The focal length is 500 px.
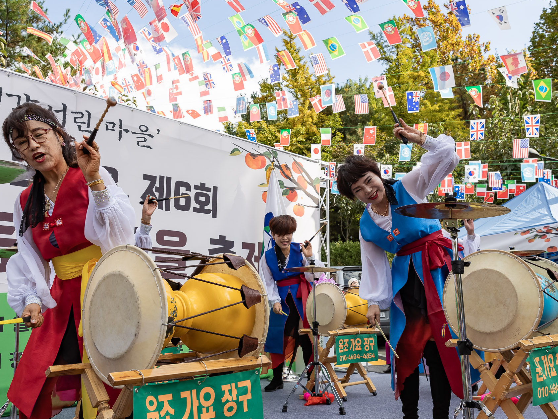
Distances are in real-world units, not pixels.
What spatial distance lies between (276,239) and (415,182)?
6.57 ft

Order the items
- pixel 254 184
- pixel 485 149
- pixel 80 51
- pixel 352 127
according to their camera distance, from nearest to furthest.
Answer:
pixel 254 184 < pixel 80 51 < pixel 485 149 < pixel 352 127

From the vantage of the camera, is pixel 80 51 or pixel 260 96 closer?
pixel 80 51

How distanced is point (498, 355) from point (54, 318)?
2106 millimetres

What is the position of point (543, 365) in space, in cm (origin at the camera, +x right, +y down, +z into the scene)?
(129, 76, 244)

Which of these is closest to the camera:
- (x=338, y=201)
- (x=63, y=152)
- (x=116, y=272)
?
(x=116, y=272)

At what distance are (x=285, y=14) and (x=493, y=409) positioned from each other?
484 centimetres

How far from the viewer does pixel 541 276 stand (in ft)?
9.09

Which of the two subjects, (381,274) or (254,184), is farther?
(254,184)

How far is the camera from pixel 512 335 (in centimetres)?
229

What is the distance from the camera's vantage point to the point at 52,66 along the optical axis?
9514 millimetres

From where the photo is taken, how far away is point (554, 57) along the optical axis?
14948 mm

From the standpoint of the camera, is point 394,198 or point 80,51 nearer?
point 394,198

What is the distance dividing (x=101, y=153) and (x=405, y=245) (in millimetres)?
2725

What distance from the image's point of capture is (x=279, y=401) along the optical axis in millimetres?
4180

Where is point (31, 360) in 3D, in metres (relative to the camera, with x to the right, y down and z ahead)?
(-0.93, 0.57, 1.85)

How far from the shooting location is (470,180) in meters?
9.77

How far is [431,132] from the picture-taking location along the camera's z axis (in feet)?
50.0

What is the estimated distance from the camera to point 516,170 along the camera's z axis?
13.3 m

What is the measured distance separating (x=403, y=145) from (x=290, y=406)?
7051mm

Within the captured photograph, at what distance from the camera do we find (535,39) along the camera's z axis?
15.5 metres

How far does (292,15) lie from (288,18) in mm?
57

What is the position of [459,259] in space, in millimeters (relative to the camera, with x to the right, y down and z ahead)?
(769, 213, 2139)
